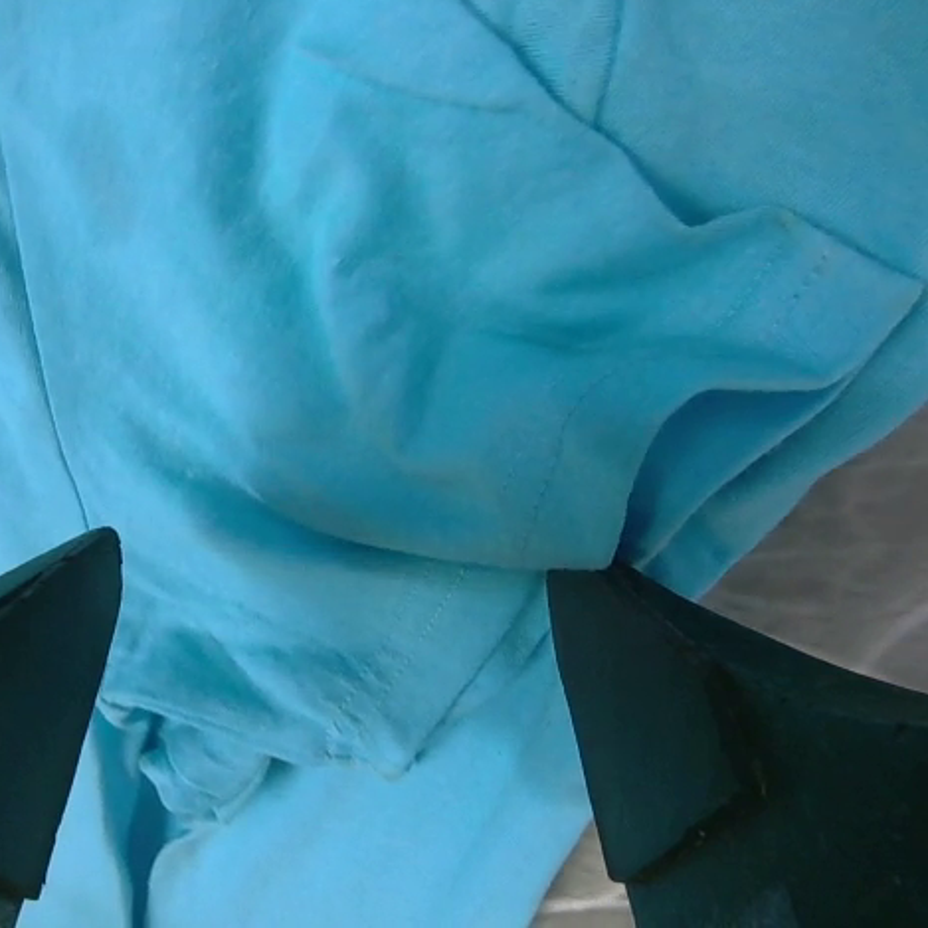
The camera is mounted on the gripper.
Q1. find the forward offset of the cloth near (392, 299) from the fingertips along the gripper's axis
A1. Approx. 0.026 meters.

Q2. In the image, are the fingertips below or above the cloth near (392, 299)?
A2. Below.

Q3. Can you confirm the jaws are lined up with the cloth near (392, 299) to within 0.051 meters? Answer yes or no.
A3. Yes.

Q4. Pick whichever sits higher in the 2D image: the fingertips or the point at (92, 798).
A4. The fingertips.

